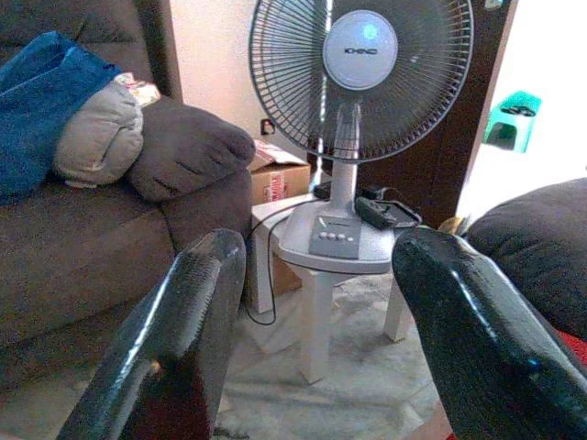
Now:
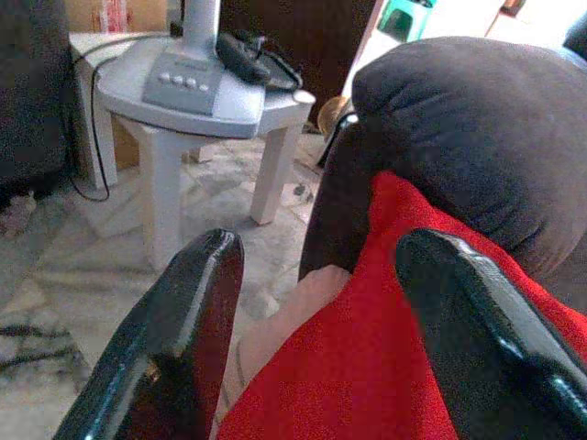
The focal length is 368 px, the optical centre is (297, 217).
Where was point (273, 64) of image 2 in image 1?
[397, 209]
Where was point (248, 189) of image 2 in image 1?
[380, 308]
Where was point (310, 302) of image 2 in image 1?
hidden
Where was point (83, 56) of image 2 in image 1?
[262, 222]
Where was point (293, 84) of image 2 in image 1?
[414, 223]
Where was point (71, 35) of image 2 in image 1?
[253, 208]
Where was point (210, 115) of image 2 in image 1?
[357, 258]
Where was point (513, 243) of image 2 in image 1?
out of view
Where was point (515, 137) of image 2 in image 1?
out of view
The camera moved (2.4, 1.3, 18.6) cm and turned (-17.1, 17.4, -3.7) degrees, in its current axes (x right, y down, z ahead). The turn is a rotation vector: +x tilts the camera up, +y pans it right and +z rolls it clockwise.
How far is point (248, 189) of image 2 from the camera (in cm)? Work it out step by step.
In image 1: (380, 308)
Lens distortion: small
With the camera's turn undone = (380, 308) rotated by (17.1, -17.4, 3.7) degrees = (263, 196)
Parallax in x = 263 - 248 = 15 px
Pixels from centre = 263 - 297 = -34 px
Depth = (focal length · move right - pixels from centre · move ahead) / parallax = (368 · 2.4 - (-34) · 18.6) / 15 = (883.2 - (-632.4)) / 15 = 1515.6 / 15 = 101.0 cm
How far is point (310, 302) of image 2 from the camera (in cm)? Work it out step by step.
In image 1: hidden, so can't triangulate
Depth by eye ≈ 47.4 cm
